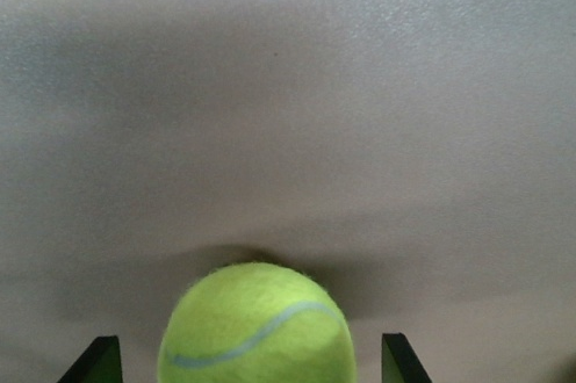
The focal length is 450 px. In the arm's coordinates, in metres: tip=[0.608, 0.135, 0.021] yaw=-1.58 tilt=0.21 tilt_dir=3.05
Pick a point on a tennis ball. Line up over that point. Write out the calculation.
Tennis ball: at (256, 355)
Going straight down, the gripper lands at: (251, 344)
Offset right in the image ≈ 0.004 m
Offset up in the image ≈ 0.018 m (measured parallel to the ground, though from here the point appears below the landing spot)
Image right, in the arm's axes = (cos(yaw), sin(yaw)) = (cos(-1.58), sin(-1.58)) = (-0.009, -1.000)
Image up, in the arm's axes = (-sin(yaw), cos(yaw)) = (1.000, -0.009)
Move = offset right × image right + offset up × image up = 0.004 × (-0.009, -1.000) + 0.018 × (1.000, -0.009) = (0.018, -0.004) m
New position = tip + move = (0.608, 0.135) + (0.018, -0.004) = (0.626, 0.131) m
Length of the move = √(0.018² + (-0.004)²) = 0.018 m
Lined up already (within 0.02 m)? 0.018 < 0.02, so yes
